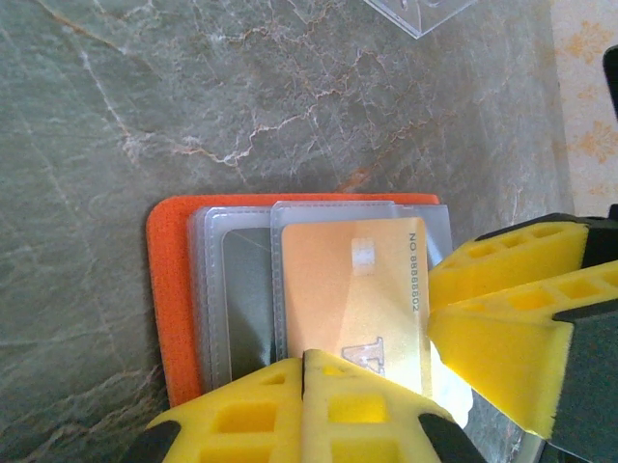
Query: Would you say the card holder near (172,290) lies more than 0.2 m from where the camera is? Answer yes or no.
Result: no
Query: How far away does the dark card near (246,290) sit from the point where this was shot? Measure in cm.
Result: 8.7
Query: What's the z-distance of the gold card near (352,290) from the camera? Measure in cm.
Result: 10.4
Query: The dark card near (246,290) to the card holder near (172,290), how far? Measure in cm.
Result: 1.6
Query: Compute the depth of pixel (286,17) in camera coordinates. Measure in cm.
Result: 11.9
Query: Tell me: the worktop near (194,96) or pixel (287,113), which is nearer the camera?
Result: worktop near (194,96)
